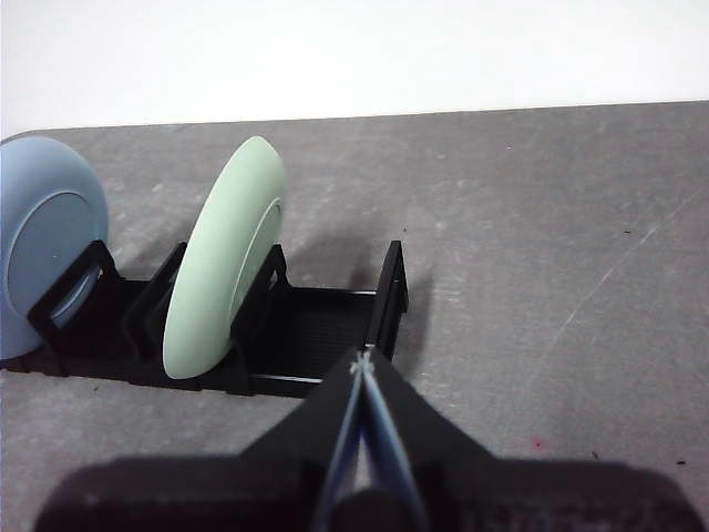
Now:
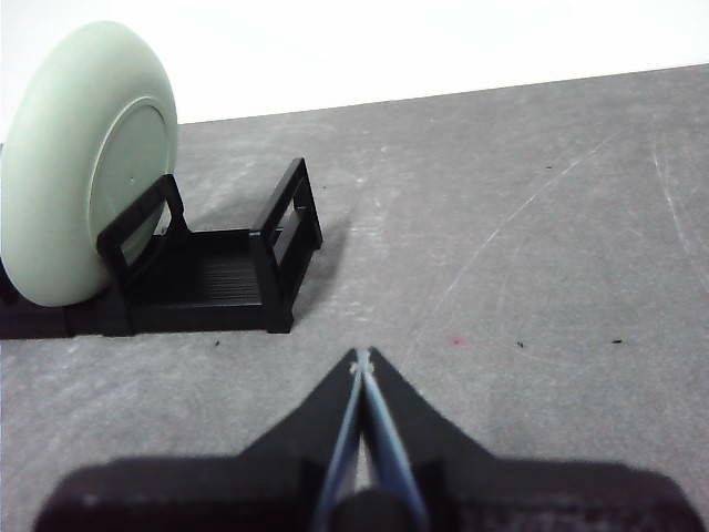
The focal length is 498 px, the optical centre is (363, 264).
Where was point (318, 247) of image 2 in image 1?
[405, 311]
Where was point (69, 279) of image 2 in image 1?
[209, 365]
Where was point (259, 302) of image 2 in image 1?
hidden
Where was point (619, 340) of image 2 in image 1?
[683, 462]
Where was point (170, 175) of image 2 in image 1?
[278, 245]
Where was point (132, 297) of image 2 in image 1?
[252, 364]
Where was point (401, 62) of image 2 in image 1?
[478, 74]
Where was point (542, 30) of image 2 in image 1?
[629, 51]
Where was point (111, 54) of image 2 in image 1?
[252, 188]
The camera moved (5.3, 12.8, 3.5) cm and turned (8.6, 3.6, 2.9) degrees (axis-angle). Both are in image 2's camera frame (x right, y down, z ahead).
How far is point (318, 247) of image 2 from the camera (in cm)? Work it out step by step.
In image 1: (405, 311)
Lens distortion: small
Corrected for the turn = (405, 311) rotated by (-8.6, -3.6, -2.9) degrees = (379, 386)
Shift in y = 386 - 247 = 139 px
Pixels from centre = 386 - 264 = 122 px
Depth = (focal length * move down - pixels from centre * move ahead) / shift = (498 * 12.8 - 122 * 3.5) / 139 = (6374.4 - 427) / 139 = 5947.4 / 139 = 42.8 cm
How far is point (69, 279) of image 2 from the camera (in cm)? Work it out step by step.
In image 1: (209, 365)
Lens distortion: small
Corrected for the turn = (209, 365) rotated by (-8.6, -3.6, -2.9) degrees = (174, 458)
Shift in y = 458 - 279 = 179 px
Pixels from centre = 458 - 264 = 194 px
Depth = (focal length * move down - pixels from centre * move ahead) / shift = (498 * 12.8 - 194 * 3.5) / 179 = (6374.4 - 679) / 179 = 5695.4 / 179 = 31.8 cm
